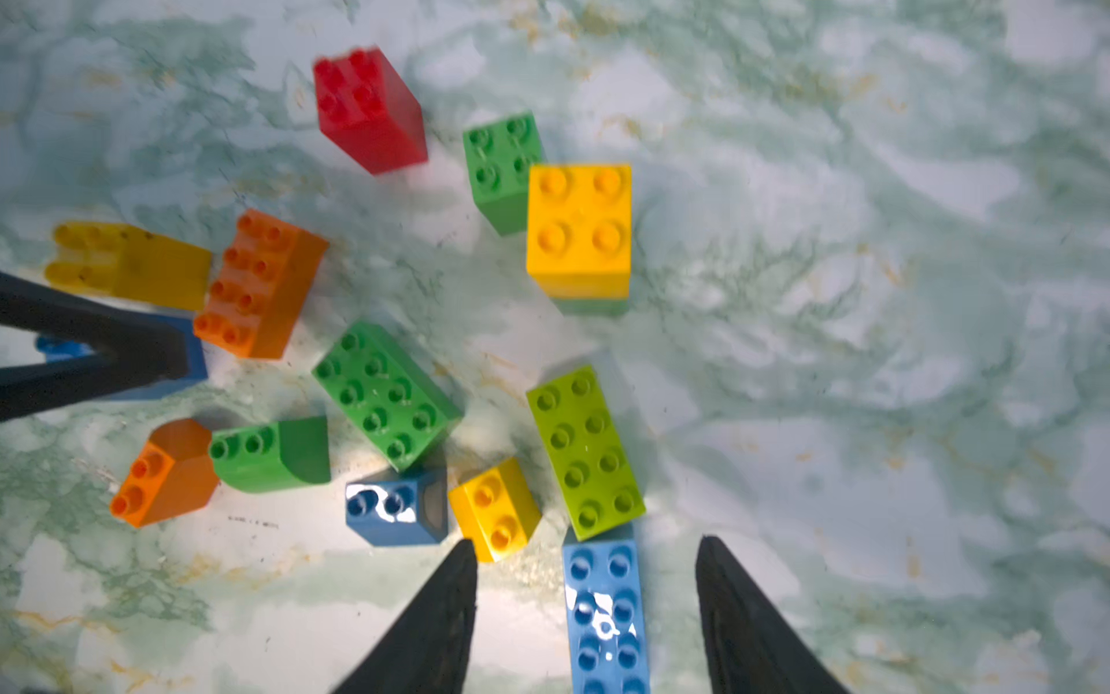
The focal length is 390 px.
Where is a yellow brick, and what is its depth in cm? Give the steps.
Location: (580, 198)
Edges: (527, 230), (631, 232)
Size in the image = sqrt((631 - 527)**2 + (232 - 230)**2) = 104 px
Physical size ~ 3.1 cm
Distance = focal length * physical size / size in the image = 390 * 3.1 / 104 = 11.6 cm
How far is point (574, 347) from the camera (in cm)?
19.1
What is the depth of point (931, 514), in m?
0.171
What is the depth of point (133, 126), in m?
0.223
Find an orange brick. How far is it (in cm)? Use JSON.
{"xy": [260, 287], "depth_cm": 18.6}
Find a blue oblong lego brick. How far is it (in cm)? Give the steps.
Location: (607, 634)
Edges: (567, 614), (642, 608)
Size in the image = sqrt((642 - 567)**2 + (614 - 608)**2) = 75 px
Physical size ~ 3.0 cm
Distance = focal length * physical size / size in the image = 390 * 3.0 / 75 = 15.6 cm
